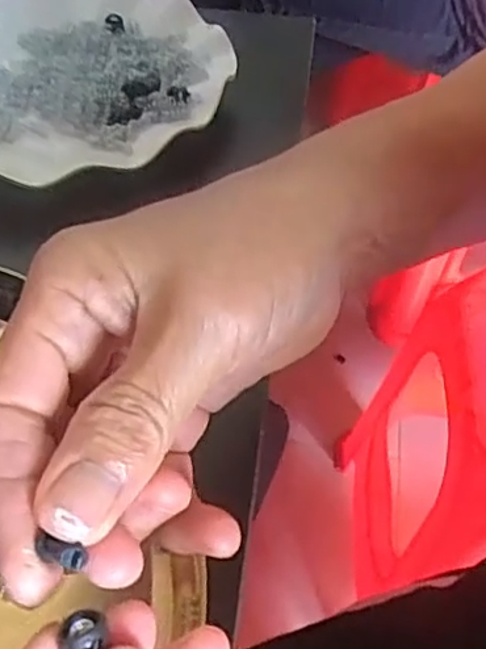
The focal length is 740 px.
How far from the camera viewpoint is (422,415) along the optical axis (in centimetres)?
104.4

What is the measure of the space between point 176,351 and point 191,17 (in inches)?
12.17

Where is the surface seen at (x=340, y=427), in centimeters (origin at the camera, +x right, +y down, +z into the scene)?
(14.7, 15.3, 113.1)

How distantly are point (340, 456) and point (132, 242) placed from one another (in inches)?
37.47

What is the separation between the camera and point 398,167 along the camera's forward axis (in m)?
0.25

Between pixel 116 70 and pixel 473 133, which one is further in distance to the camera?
pixel 116 70

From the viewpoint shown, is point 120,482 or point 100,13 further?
point 100,13

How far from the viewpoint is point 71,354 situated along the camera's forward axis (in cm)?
19.5

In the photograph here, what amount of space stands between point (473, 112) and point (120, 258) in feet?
0.53

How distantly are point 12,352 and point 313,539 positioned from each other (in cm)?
86.4

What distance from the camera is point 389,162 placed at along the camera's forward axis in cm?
24.8

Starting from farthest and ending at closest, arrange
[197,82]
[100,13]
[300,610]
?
1. [300,610]
2. [100,13]
3. [197,82]

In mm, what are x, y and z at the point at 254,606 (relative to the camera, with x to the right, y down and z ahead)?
(14, 343, 944)

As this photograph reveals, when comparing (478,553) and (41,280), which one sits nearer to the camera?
(41,280)

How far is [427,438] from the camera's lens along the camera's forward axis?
3.504 feet

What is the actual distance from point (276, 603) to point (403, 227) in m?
0.79

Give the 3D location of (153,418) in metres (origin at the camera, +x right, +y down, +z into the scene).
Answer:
(-0.022, 0.023, 0.183)

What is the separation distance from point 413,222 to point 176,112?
169 millimetres

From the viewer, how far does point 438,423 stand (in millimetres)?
1061

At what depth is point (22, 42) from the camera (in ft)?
1.42

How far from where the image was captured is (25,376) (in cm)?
18.8

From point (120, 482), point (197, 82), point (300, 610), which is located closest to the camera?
point (120, 482)

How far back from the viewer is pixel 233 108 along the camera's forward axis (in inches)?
15.78
